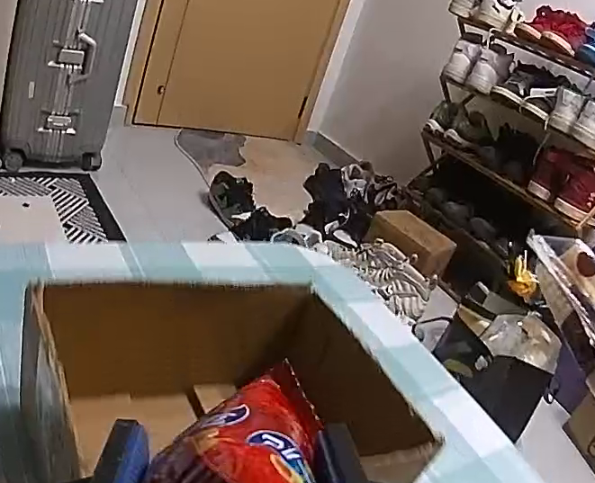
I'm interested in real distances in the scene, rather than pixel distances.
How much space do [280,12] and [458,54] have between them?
0.965 meters

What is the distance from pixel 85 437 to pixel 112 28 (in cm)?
145.2

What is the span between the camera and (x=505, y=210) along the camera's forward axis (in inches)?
69.46

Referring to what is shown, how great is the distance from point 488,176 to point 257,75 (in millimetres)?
1165

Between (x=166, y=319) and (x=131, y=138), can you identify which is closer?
(x=166, y=319)

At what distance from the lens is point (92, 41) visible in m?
1.483

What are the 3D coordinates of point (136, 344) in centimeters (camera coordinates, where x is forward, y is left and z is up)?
(34.8, 10.5, -6.7)

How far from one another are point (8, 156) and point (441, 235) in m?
1.385

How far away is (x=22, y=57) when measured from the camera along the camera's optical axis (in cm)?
139.7

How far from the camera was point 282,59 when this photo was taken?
98.03 inches

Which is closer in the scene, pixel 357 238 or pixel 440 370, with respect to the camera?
pixel 440 370

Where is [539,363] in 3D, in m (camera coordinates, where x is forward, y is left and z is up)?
(1.114, -0.537, -0.254)

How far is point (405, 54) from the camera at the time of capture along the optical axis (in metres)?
2.328

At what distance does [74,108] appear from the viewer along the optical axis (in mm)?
1561

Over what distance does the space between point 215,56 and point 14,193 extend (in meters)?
1.177

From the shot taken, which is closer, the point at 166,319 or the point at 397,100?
the point at 166,319

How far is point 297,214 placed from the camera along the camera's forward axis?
196.3cm

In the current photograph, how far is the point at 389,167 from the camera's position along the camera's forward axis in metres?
2.417

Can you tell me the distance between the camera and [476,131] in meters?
1.759

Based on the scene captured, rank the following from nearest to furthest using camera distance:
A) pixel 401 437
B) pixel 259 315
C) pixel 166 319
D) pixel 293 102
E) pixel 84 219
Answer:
pixel 401 437 < pixel 166 319 < pixel 259 315 < pixel 84 219 < pixel 293 102

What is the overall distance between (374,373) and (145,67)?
82.07 inches

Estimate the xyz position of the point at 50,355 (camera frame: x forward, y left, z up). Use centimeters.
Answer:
(24.4, 11.8, -5.4)

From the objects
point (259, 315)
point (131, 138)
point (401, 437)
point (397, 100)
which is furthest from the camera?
point (397, 100)
